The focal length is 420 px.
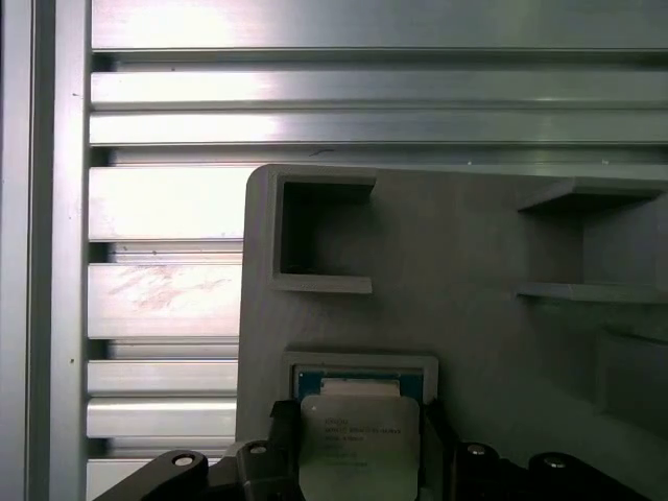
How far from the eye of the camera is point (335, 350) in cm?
15.8

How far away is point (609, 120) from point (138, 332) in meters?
0.215

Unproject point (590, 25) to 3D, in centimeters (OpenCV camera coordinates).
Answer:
(10.9, -9.7, 17.3)

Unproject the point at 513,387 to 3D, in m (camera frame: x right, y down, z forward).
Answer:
(0.071, 0.052, 0.162)

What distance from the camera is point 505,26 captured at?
0.566ft

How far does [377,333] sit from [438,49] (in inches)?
4.74

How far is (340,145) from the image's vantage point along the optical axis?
172 mm

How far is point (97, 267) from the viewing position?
0.554ft

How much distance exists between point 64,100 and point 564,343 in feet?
0.744

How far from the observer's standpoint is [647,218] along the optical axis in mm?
131

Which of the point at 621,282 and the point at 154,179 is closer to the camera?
the point at 621,282

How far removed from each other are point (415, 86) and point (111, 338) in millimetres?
163

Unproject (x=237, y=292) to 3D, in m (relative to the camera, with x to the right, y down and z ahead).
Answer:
(-0.038, 0.015, 0.169)

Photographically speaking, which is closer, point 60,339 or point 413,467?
point 413,467

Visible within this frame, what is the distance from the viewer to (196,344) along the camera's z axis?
0.553ft

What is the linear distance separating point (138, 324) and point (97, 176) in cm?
6.3

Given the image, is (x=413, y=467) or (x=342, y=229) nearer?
(x=413, y=467)

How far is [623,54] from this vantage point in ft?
0.567

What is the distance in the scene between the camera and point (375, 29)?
0.565 feet

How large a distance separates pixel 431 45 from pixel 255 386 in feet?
0.513

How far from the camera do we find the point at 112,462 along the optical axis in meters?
0.166
